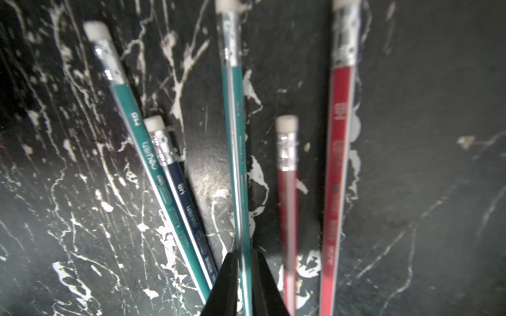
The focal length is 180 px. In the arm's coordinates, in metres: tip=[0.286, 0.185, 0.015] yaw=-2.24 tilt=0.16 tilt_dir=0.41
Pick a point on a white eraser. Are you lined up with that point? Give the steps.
White eraser: pixel (287, 122)
Spot straight below the gripper: (246, 261)
Gap right in the image ≈ 0.015 m
Gap up in the image ≈ 0.069 m
Image right, in the arm's axes = (cos(yaw), sin(yaw)) = (cos(-2.24), sin(-2.24)) = (-0.620, -0.784)
Image up, in the arm's axes = (-sin(yaw), cos(yaw)) = (0.784, -0.620)
Move = gap right × image right + gap up × image up = 0.015 × (-0.620, -0.784) + 0.069 × (0.784, -0.620) = (0.045, -0.055) m
New position = tip + move = (0.286, 0.185) + (0.045, -0.055) = (0.331, 0.130) m
Distance to move = √(0.045² + (-0.055)²) = 0.071 m
Lined up (within 0.02 m)? 0.071 ≥ 0.02, so no
